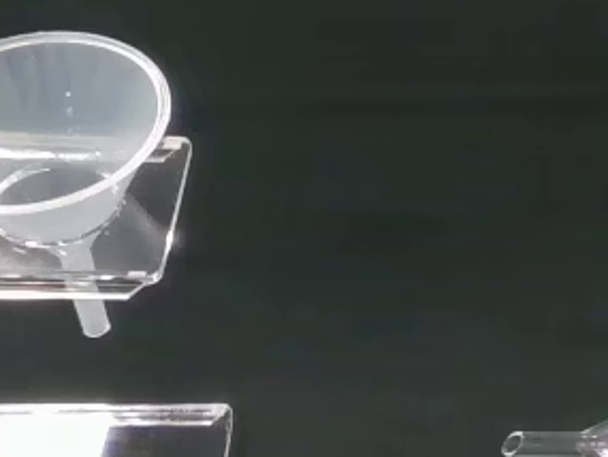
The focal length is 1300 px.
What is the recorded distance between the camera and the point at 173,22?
2.838 ft

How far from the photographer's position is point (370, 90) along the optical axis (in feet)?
2.634

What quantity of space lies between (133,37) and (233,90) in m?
0.089

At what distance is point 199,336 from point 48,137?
0.209 m

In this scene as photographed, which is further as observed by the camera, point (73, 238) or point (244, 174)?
point (244, 174)

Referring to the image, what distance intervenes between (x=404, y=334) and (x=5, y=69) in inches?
10.37

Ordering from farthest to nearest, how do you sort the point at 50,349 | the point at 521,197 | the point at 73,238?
1. the point at 521,197
2. the point at 50,349
3. the point at 73,238

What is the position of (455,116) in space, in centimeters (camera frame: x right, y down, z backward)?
(9.1, -6.8, -78.0)

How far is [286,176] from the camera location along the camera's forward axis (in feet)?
2.461

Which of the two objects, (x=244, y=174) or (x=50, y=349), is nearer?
(x=50, y=349)

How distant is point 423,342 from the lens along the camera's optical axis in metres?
0.653

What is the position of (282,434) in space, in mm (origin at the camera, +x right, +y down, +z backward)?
(-9, 96, -620)

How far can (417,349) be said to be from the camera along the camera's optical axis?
650mm

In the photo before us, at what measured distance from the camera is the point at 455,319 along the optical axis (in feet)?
2.177

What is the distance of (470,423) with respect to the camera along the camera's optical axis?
24.25 inches

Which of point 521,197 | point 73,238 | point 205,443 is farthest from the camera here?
point 521,197

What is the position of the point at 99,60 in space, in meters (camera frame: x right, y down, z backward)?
(-0.072, -0.059, -0.470)

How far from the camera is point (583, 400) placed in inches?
24.43

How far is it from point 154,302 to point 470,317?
6.36 inches

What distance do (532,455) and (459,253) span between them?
13.7 centimetres

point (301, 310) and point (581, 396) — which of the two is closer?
point (581, 396)

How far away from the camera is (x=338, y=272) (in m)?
0.692

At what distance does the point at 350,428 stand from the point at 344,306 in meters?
0.077
